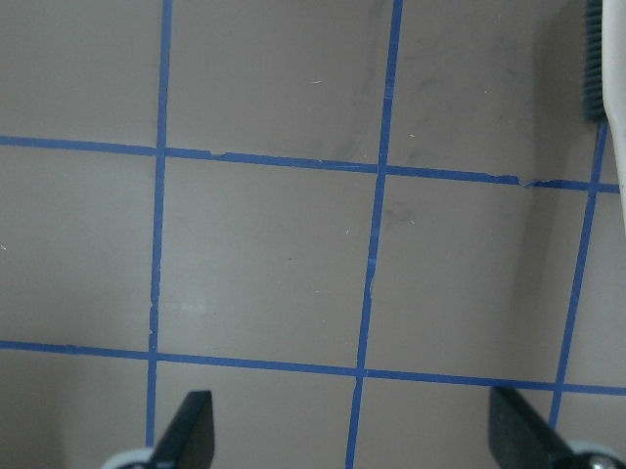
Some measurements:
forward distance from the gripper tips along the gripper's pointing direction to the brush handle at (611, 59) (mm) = 299
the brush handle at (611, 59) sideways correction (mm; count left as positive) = -271
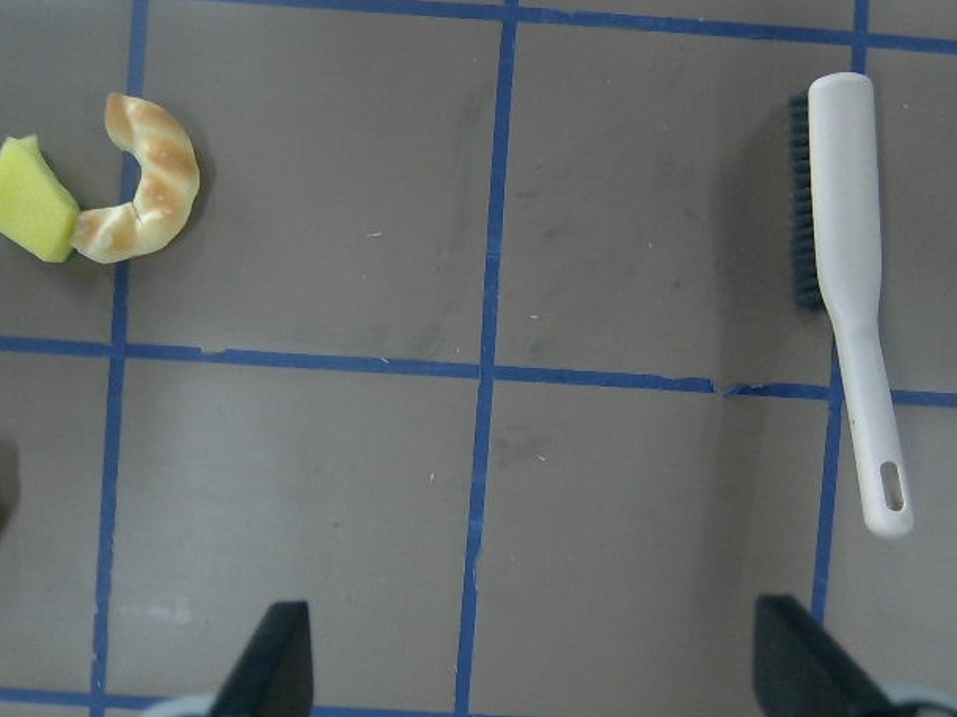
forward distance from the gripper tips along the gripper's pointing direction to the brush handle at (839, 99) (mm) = 300
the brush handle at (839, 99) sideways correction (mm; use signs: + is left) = -205
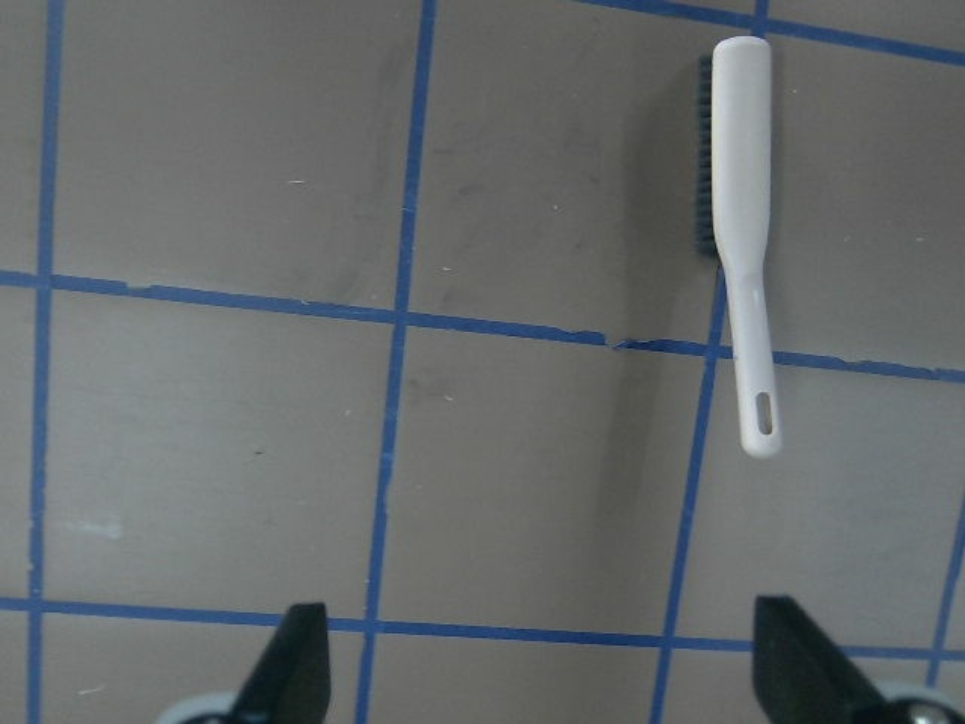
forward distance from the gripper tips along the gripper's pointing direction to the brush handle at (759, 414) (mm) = 316
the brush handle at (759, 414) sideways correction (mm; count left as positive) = -171
